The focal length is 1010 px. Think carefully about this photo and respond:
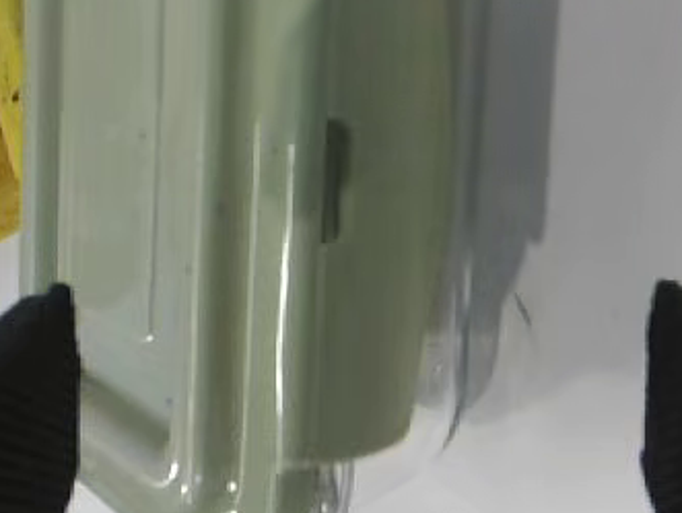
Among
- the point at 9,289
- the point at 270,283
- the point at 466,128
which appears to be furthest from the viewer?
the point at 9,289

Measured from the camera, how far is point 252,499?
0.528 feet

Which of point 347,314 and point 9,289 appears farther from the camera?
point 9,289

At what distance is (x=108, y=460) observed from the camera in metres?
0.192

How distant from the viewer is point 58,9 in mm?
196

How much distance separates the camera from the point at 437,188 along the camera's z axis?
0.164 m

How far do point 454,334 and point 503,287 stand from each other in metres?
0.018

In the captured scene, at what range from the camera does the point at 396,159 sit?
0.498 ft

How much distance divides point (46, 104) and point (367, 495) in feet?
0.365

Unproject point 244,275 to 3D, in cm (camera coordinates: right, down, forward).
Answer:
(-1.5, 0.3, 15.4)

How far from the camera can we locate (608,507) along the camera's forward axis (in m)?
0.181

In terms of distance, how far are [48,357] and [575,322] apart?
0.103 metres

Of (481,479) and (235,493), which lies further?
(481,479)

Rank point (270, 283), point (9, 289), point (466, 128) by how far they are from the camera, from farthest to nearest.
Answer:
point (9, 289) > point (466, 128) > point (270, 283)

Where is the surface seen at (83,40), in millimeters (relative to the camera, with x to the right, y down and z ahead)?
(-48, -41, 188)

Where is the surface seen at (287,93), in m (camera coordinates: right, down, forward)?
(-0.008, -0.023, 0.144)

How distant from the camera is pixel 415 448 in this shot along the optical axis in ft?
0.724

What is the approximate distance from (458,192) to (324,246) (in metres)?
0.060

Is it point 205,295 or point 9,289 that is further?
point 9,289

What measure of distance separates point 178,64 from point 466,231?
7.1 centimetres

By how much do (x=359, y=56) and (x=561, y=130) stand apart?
0.168 feet

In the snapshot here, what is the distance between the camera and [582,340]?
18.1cm

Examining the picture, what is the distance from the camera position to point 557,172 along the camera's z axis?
7.14 inches
